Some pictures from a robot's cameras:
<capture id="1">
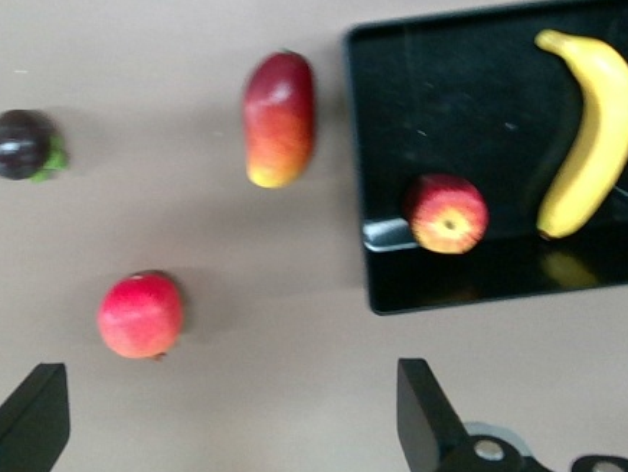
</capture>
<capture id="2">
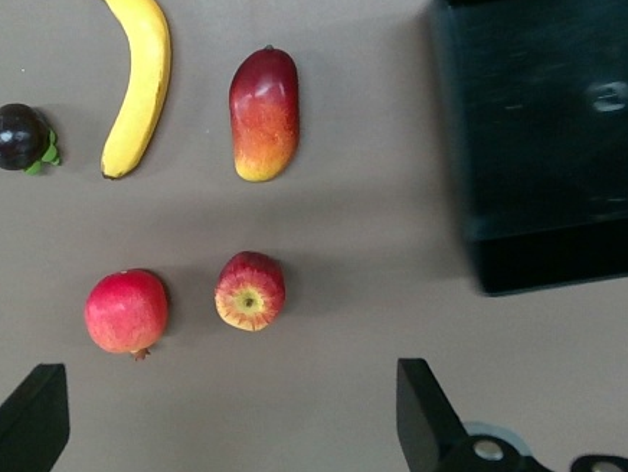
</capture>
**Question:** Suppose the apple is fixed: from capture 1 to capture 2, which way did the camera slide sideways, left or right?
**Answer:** right

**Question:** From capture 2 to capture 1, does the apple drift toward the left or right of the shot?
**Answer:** right

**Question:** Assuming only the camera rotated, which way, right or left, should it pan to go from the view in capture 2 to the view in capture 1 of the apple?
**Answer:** left

